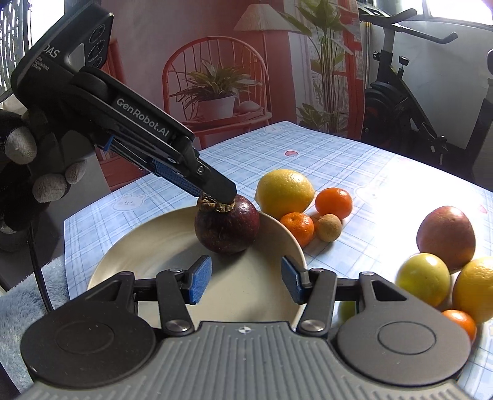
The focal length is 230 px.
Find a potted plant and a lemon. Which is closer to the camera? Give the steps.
Potted plant: at (214, 89), depth: about 77.6 cm
Lemon: at (283, 192), depth: about 23.0 cm
Compare the depths: 23.0 < 77.6
Closer to the camera: lemon
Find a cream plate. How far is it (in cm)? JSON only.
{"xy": [245, 289], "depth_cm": 18.1}
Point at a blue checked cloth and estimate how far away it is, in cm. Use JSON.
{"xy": [394, 190], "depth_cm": 27.0}
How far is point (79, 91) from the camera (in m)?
0.088
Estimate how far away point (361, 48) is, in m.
0.783
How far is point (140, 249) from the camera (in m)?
0.220
